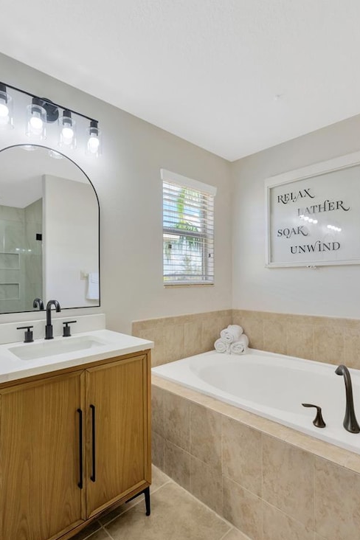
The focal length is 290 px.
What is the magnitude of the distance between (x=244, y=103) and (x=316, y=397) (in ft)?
7.29

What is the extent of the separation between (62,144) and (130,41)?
27.1 inches

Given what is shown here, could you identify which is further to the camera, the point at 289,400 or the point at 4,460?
the point at 289,400

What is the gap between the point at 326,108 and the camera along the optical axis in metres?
2.10

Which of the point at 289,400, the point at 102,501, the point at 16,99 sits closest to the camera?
the point at 102,501

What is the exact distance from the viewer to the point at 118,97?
2.02 metres

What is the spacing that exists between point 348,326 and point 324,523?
1426 millimetres

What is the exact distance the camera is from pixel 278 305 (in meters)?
2.65

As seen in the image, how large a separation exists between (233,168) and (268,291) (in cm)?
135

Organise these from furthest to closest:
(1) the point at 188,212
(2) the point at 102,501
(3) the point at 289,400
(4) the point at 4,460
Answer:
1. (1) the point at 188,212
2. (3) the point at 289,400
3. (2) the point at 102,501
4. (4) the point at 4,460

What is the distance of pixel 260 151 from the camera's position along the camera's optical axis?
111 inches

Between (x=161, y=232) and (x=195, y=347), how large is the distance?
3.57 ft

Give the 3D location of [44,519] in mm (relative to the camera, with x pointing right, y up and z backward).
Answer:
(-551, -1021, -1160)

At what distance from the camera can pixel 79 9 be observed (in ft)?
4.55

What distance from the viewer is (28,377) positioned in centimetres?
112

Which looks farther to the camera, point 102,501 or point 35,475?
point 102,501

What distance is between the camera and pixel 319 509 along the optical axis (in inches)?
44.7

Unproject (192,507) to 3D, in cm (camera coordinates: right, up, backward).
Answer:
(7, -133, -157)

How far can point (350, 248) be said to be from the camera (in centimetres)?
221

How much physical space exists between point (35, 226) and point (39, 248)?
0.13m

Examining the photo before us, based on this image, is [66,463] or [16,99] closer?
[66,463]

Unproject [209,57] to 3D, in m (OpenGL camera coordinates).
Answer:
(0.17, 1.20, -1.65)

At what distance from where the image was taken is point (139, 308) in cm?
223
